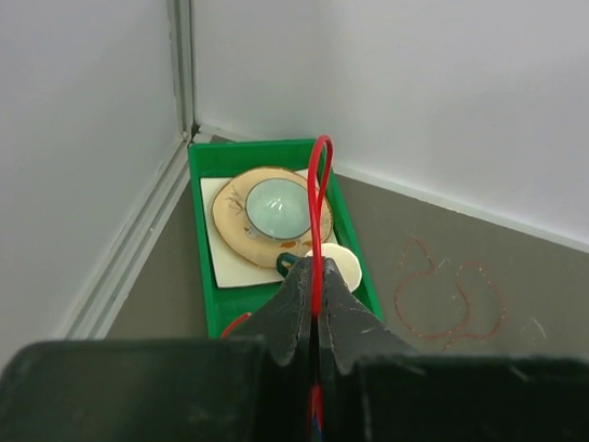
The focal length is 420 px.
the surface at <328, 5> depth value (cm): 61.7
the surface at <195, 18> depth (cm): 68.9
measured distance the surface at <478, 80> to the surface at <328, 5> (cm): 26.1
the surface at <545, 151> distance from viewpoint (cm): 71.3
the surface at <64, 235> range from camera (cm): 56.2
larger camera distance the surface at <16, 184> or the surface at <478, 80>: surface at <478, 80>
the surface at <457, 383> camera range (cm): 3.1
